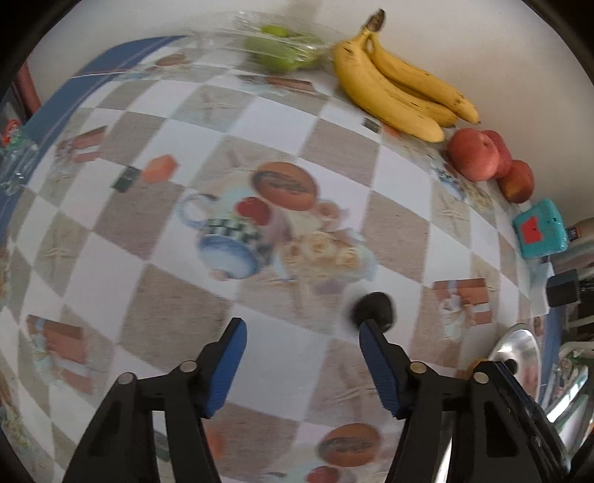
Which is nearer in depth, the point at column 485, row 299 or the dark plum at column 376, row 307?
dark plum at column 376, row 307
Judging from the image, how far is the point at column 474, row 347 from the dark plum at column 376, row 307? Report lengths in cm.
14.4
Please verify whether the lens is less than 30 cm from the point at column 221, row 226. Yes or no?
yes
What's the spatial distance between the point at column 201, row 299 and the point at column 485, row 299? Report lengths in cm.
26.7
Farther one, the point at column 474, row 347 or the point at column 201, row 299?
point at column 474, row 347
Guess how far the point at column 401, row 321 is from the lens. Report lengths in cm.
15.8
Find the distance between the point at column 266, row 328 and the camera. Report lengths in cm.
13.7
how far away is the point at column 430, row 351 from the camera in this shot
Report lengths in cm.
15.7
